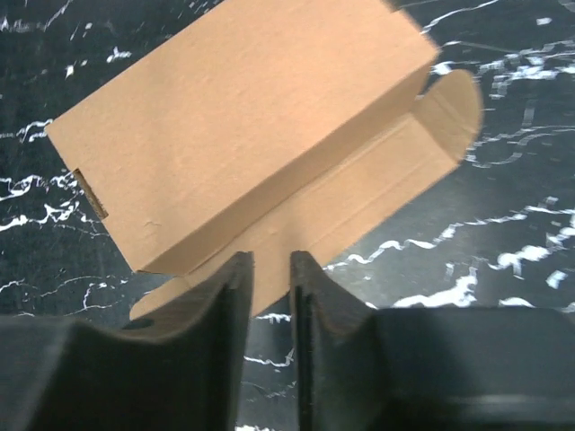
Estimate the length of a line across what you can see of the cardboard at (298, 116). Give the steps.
Actual span ≈ 17.9 cm
Edges: (117, 244), (419, 32)
Span in the image = √((419 − 117)² + (244 − 32)²) = 369 px
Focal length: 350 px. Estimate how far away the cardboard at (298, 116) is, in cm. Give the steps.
Distance = focal length × actual span / span in the image = 350 × 17.9 / 369 = 17.0 cm
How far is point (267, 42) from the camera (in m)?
0.177
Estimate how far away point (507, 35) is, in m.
0.228
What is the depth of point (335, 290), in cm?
9.9
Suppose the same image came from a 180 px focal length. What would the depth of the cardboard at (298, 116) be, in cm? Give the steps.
Distance = focal length × actual span / span in the image = 180 × 17.9 / 369 = 8.7 cm
